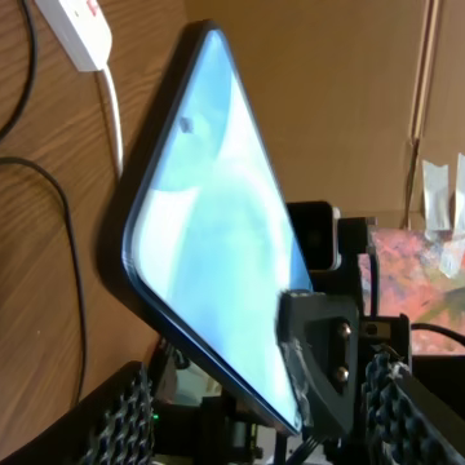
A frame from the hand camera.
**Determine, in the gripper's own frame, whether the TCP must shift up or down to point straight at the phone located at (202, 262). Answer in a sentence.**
In the end effector's frame, the vertical direction toward the phone located at (202, 262) is up.

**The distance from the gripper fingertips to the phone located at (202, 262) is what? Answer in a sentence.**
The gap between the jaw tips and the phone located at (202, 262) is about 0.028 m.

